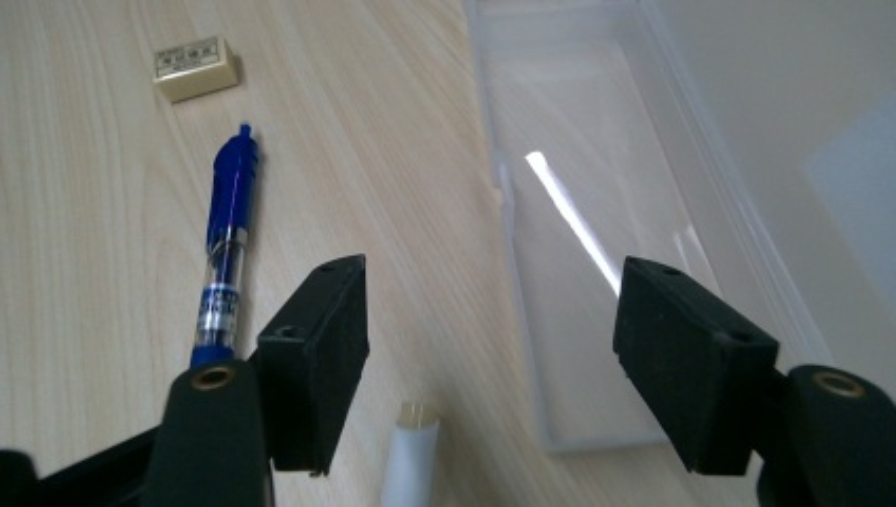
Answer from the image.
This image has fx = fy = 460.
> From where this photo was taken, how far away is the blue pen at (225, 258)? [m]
0.155 m
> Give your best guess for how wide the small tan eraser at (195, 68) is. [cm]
2.3 cm
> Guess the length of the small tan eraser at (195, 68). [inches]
1.4 in
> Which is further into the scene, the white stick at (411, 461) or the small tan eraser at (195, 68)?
The small tan eraser
